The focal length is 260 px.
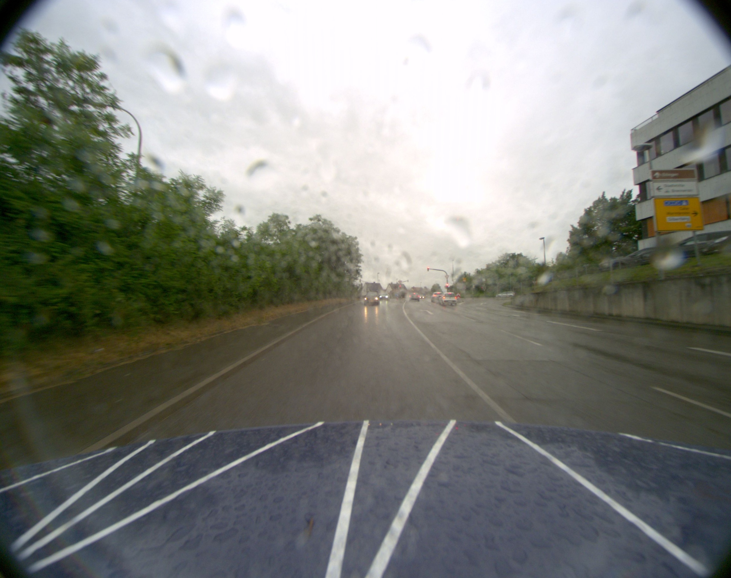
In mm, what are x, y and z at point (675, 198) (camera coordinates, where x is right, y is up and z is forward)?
(13247, 4006, 11009)

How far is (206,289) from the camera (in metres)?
8.78

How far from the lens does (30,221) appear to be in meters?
4.79

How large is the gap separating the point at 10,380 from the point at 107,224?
3.52 metres

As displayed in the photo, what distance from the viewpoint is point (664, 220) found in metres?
11.0

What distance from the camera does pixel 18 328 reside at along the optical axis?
4475 mm

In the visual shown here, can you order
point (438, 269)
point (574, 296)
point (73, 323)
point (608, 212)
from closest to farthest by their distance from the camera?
1. point (73, 323)
2. point (574, 296)
3. point (608, 212)
4. point (438, 269)

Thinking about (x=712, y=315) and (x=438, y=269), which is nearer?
(x=712, y=315)

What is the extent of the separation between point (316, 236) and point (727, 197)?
105 ft

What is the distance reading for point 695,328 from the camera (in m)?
9.29

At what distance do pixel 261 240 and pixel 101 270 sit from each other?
9.96 m

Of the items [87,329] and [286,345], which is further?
[286,345]

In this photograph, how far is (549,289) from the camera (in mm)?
18861

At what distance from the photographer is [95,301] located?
17.0 ft

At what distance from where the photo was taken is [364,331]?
1032 cm

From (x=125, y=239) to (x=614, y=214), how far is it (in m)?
37.8

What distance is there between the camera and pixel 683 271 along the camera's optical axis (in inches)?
441

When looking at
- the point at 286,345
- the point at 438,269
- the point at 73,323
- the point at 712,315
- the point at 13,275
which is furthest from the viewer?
the point at 438,269

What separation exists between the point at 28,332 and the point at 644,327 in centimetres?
1842

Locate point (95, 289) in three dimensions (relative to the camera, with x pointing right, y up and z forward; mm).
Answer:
(-5921, 41, 5603)

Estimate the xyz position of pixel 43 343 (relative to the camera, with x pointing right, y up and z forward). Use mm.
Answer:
(-5815, -922, 4618)

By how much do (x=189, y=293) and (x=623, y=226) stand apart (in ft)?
128

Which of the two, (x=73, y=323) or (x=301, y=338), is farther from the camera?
(x=301, y=338)
